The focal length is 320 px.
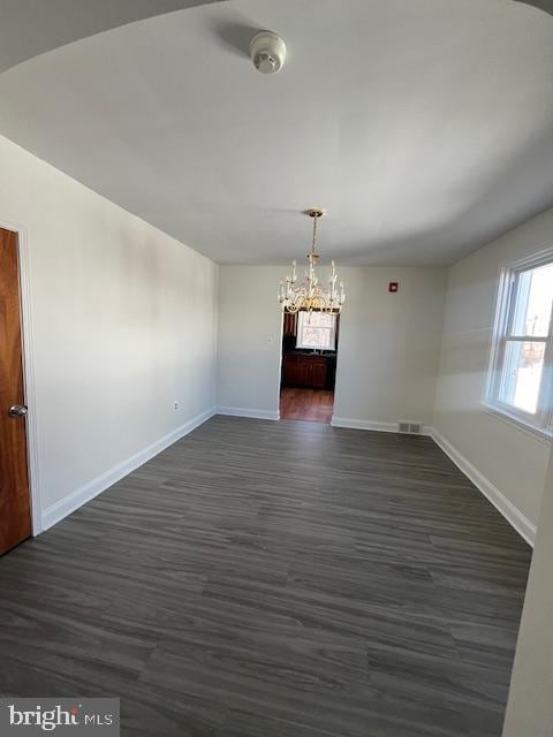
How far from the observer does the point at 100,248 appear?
273cm

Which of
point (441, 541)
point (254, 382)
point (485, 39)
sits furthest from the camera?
point (254, 382)

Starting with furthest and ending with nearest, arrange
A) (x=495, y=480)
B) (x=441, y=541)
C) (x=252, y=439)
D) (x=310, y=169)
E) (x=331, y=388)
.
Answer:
(x=331, y=388) > (x=252, y=439) > (x=495, y=480) > (x=441, y=541) > (x=310, y=169)

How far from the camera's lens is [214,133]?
1681 millimetres

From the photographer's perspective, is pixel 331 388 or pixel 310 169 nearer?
pixel 310 169

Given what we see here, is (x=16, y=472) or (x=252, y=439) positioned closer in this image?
(x=16, y=472)

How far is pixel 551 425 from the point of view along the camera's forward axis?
245 centimetres

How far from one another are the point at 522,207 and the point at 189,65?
2606 mm

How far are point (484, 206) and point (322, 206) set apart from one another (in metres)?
1.26

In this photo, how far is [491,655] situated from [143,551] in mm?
2075

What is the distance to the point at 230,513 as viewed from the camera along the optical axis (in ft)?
8.86

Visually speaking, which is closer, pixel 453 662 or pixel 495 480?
pixel 453 662

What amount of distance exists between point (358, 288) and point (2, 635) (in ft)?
16.7

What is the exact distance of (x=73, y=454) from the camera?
2.61 meters

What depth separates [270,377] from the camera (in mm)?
5531

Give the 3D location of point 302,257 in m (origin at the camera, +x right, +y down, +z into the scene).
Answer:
(0.37, -1.58, 4.56)

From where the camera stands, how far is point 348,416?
5.32 meters

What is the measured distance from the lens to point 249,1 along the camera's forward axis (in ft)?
3.31

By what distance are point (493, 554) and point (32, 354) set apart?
3556 mm

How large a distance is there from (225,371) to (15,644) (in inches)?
171

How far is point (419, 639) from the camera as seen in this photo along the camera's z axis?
166cm

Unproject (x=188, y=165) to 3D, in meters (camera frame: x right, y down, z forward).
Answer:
(-0.56, -1.29, 2.03)

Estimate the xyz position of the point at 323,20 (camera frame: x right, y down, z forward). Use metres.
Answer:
(0.15, -1.15, 1.06)
